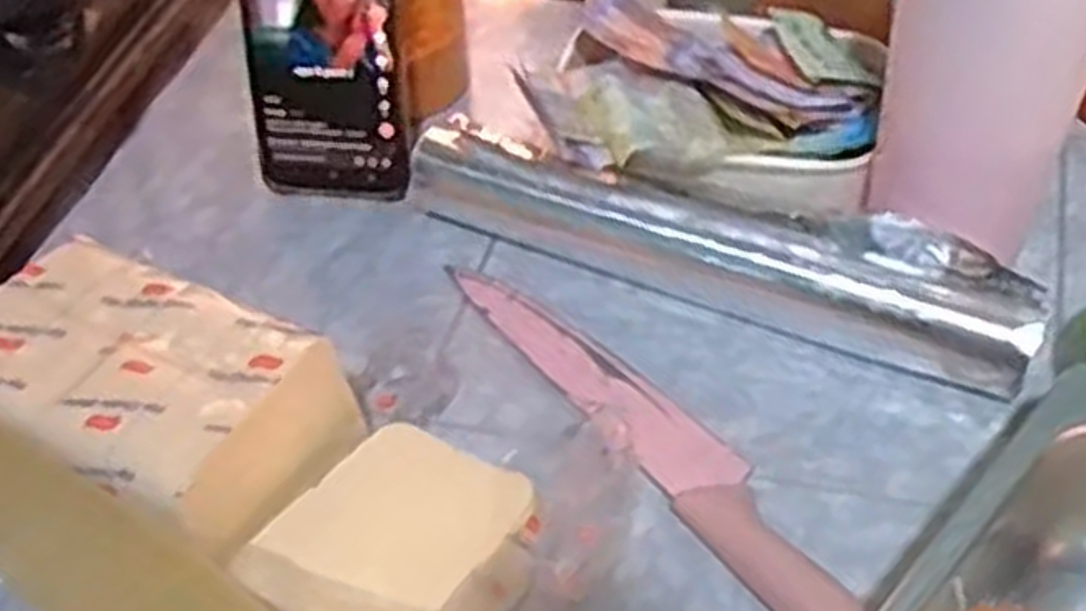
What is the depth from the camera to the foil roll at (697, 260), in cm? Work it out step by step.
Edges: (411, 152), (1044, 341)
True span parallel to the image plane: about 30.8 cm
Span in pixels = sqrt((1044 - 411)^2 + (341 - 152)^2) = 661 px
Focal length: about 1200 px
Distance from the camera = focal length * true span / span in pixels = 1200 * 30.8 / 661 = 55.9 cm
